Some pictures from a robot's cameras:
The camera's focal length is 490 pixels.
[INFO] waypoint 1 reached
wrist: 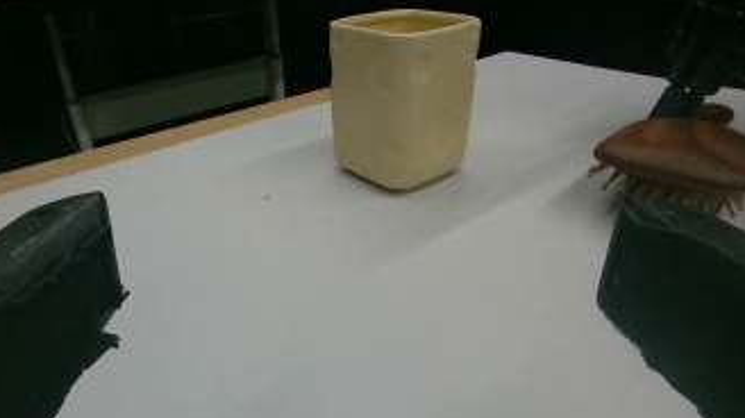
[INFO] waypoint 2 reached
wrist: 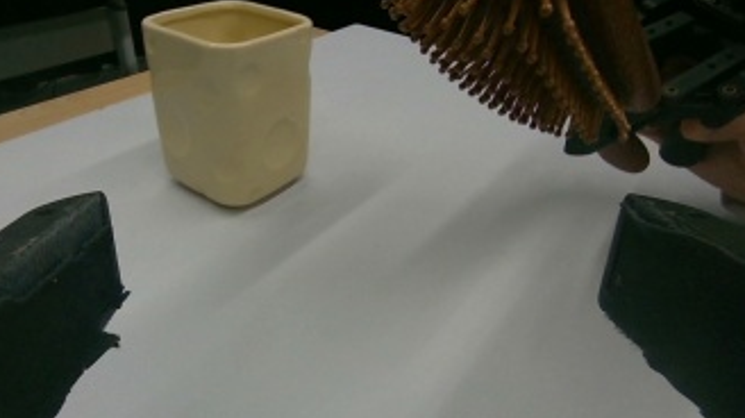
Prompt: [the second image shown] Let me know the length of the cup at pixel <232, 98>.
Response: About 0.14 metres.

